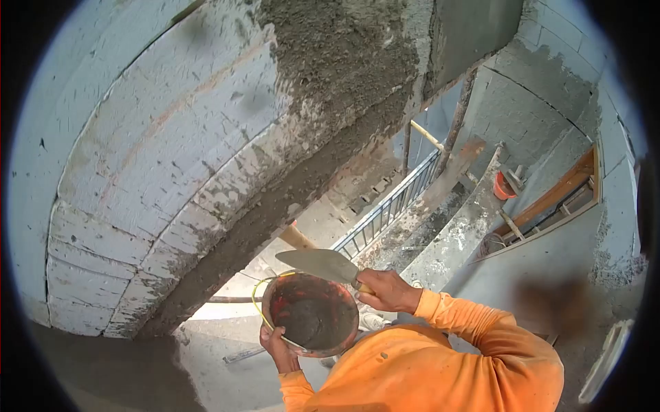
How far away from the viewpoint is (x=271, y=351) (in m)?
0.424

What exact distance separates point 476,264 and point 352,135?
71.27 inches

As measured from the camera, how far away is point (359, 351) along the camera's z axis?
34.9cm

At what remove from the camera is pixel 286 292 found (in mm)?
655

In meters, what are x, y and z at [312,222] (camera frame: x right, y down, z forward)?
(-0.672, 0.497, 7.012)

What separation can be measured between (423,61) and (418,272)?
1308 millimetres

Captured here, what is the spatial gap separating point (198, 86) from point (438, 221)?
9.702 ft

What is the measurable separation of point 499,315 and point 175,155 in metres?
0.605

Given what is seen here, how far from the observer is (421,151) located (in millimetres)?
3053

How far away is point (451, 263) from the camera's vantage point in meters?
1.311

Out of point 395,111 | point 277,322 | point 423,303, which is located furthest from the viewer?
point 277,322

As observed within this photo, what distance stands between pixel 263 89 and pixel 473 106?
2272 mm

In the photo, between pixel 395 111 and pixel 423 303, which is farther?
pixel 395 111

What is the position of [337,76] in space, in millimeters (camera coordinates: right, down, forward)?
(8, -211, 295)

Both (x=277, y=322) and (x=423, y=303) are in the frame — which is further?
(x=277, y=322)

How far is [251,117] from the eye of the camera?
10.03 inches

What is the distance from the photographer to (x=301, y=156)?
1.243 ft

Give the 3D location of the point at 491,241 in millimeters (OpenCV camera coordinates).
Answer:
(1496, 319, 1555)

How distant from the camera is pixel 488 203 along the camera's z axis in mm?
1426

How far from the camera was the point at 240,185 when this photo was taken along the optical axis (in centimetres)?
32.4

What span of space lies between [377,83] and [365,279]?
38.7cm

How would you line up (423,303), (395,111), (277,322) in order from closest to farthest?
1. (423,303)
2. (395,111)
3. (277,322)
